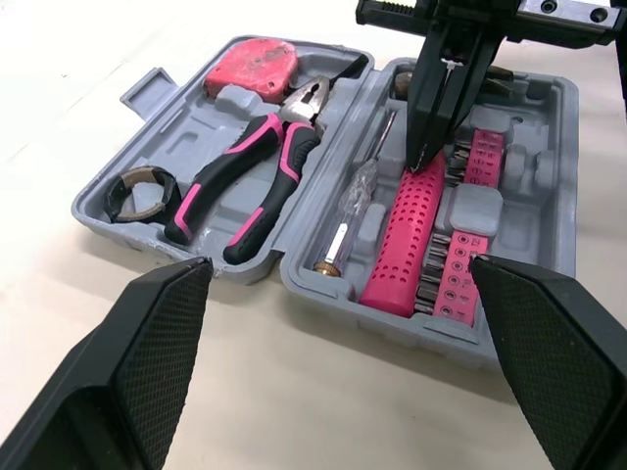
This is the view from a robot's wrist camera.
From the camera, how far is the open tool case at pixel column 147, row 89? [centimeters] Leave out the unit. 25.2
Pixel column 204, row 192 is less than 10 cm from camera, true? no
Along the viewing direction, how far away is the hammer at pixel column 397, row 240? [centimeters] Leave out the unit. 17.3
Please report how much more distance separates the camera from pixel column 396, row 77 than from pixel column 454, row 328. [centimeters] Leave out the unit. 11.2
